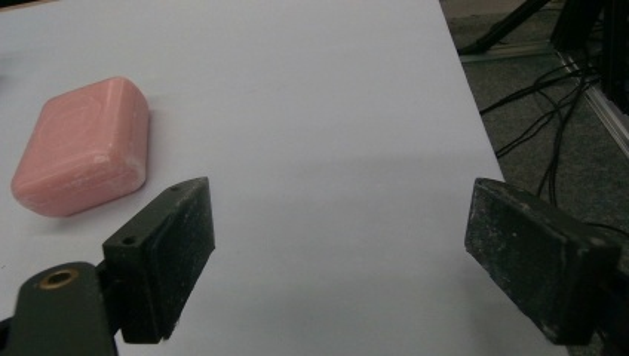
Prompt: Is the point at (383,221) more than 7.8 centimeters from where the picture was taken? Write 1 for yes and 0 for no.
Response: 1

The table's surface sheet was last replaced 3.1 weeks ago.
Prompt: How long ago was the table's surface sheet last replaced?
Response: 3.1 weeks ago

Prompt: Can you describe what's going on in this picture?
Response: A pink, rounded block that looks like a bar of soap sits on a white tabletop, to the left of a gripper's two dark, open fingers. Beyond the table's right edge, black cables lie across a grey floor near some dark frame parts.

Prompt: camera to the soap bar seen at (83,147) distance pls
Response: Approximately 15.0 centimeters.

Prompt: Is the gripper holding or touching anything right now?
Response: No, nothing between its fingers.

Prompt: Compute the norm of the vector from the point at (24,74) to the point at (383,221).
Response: Approximately 34.2 centimeters.

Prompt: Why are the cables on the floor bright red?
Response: The cables on the floor are actually black, not red.

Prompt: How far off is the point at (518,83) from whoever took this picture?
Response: Approximately 105.3 centimeters.

